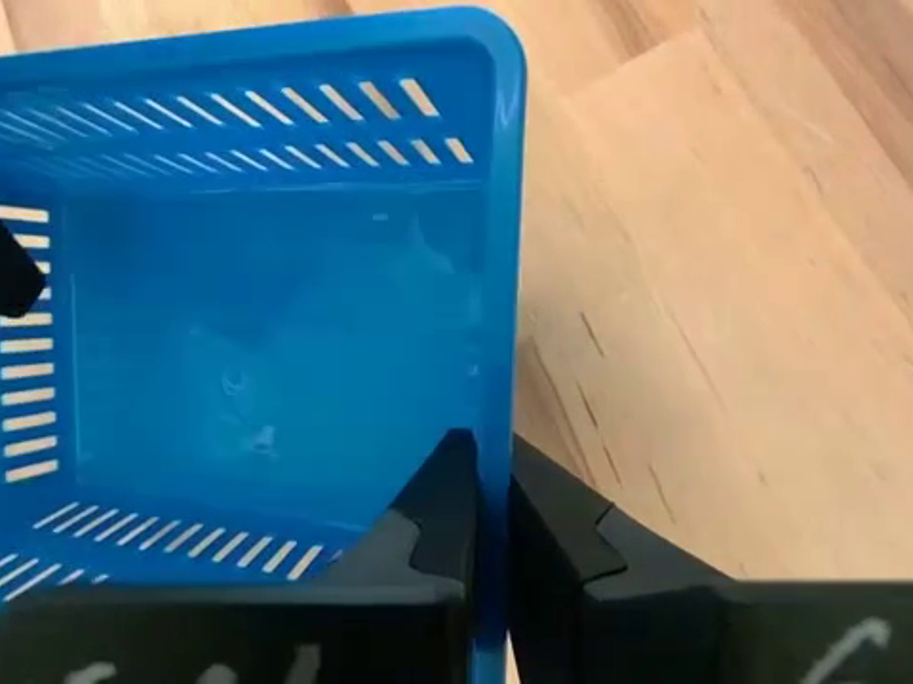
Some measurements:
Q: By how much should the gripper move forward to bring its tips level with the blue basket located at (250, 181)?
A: About 7.5 cm
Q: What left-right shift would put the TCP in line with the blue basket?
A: 5.9 cm to the left
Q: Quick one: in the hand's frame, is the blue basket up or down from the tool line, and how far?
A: 3.9 cm up
